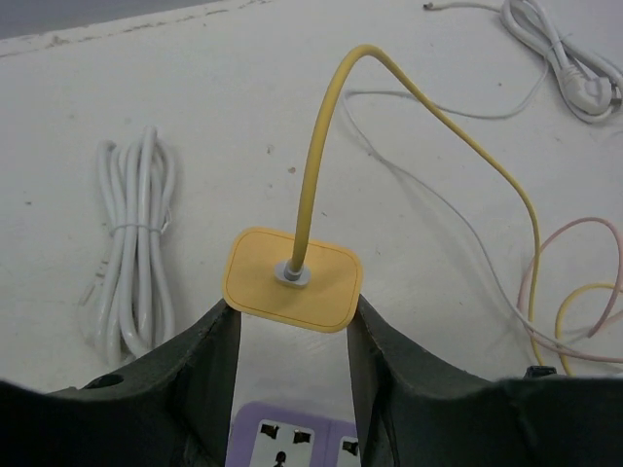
> How far from the camera would you say the plug @ (292, 277) is?
Around 11.5 centimeters
> What is the depth value of the point at (293, 212)?
Around 30.6 centimeters
> what's the real distance the plug @ (292, 277) to the point at (290, 344)
Around 16.7 centimeters
